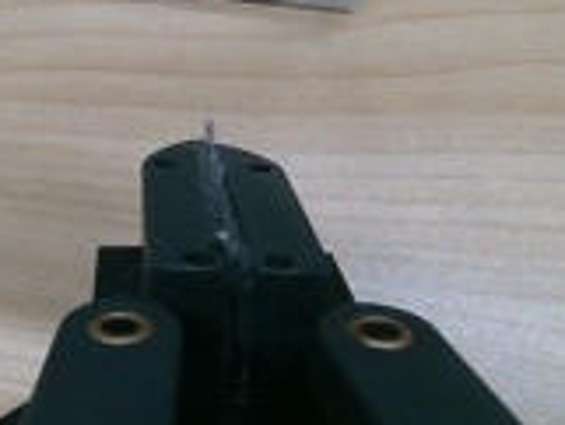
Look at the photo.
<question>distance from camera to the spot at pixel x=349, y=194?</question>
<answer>16.5 cm</answer>
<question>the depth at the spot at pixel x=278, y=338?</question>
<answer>8.0 cm</answer>
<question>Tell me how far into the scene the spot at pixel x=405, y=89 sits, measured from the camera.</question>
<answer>17.9 cm</answer>
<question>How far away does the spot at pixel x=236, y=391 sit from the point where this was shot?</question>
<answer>8.1 cm</answer>
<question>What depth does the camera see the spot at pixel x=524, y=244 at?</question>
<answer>16.3 cm</answer>
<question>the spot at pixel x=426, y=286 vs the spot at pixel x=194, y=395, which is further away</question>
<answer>the spot at pixel x=426, y=286</answer>
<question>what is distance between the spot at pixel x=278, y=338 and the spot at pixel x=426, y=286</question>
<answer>8.0 cm</answer>
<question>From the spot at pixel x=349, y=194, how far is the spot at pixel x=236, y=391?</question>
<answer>8.9 cm</answer>
